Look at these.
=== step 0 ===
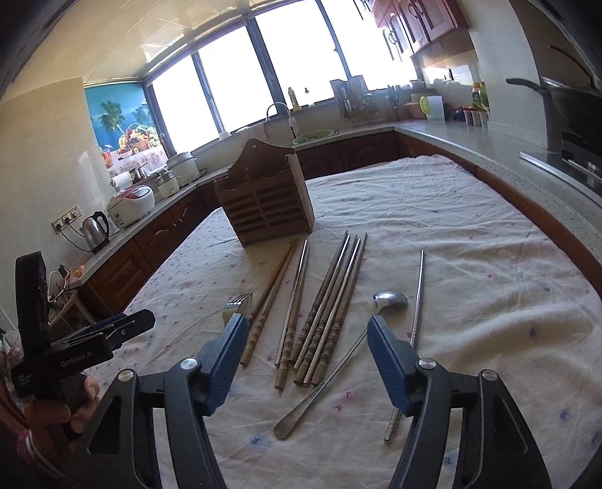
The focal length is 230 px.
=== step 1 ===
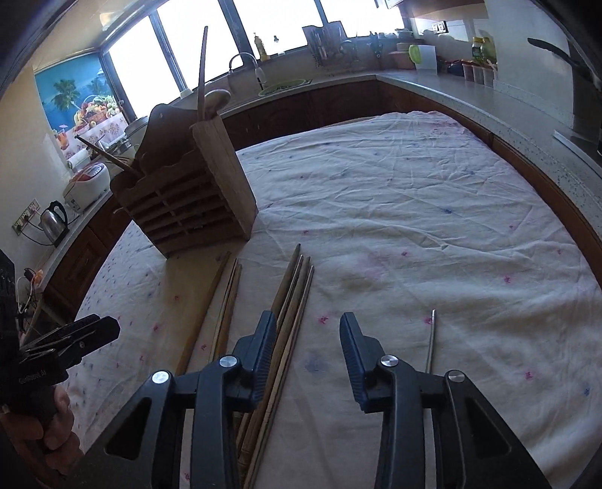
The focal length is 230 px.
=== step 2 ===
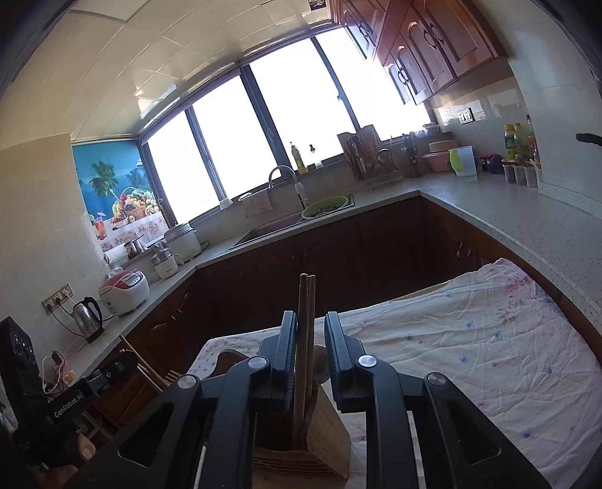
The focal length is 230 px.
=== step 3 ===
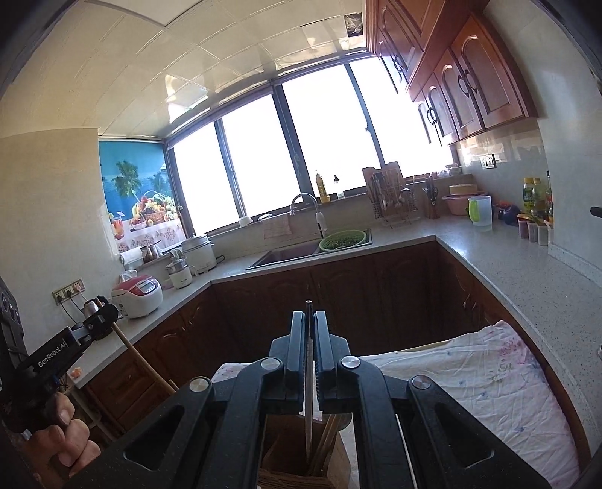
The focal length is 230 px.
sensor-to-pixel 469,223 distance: 106.6 centimeters.
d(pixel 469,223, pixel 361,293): 76.0 centimeters.
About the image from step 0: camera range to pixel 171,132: 200.4 centimeters.
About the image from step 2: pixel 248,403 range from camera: 6.0 centimeters.
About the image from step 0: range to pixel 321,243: 36.1 centimeters.
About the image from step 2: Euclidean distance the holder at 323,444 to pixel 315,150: 186.2 centimeters.
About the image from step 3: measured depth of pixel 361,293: 127.8 centimeters.
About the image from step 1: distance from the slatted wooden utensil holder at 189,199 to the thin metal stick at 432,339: 25.1 centimeters.
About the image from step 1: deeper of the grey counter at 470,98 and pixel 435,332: The grey counter at 470,98.
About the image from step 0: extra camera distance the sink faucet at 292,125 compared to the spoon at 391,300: 139.8 centimeters.
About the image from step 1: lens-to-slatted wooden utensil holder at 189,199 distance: 21.6 centimeters.
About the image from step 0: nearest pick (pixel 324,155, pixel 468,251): Pixel 468,251.
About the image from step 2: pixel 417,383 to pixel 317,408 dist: 12.7 centimeters.
